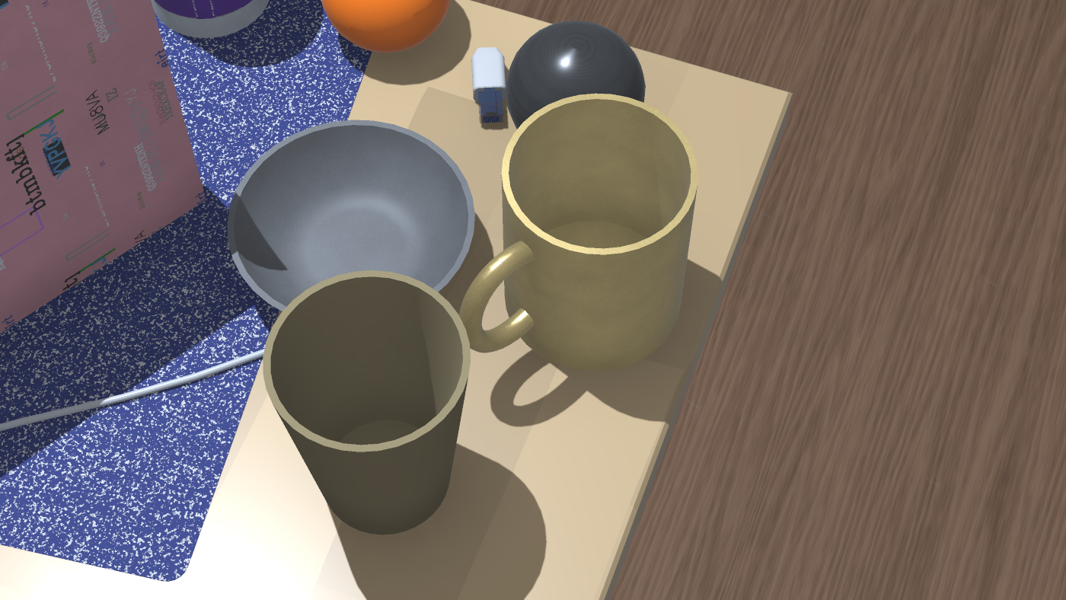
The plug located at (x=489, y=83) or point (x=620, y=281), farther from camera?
plug located at (x=489, y=83)
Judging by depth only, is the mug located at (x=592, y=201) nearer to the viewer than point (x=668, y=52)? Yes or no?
Yes
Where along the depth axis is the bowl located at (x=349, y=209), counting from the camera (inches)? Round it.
34
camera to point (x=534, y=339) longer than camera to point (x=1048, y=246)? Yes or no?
No
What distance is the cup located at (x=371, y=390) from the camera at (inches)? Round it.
30
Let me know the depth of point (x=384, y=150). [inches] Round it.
33
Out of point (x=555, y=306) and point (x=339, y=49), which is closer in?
point (x=555, y=306)
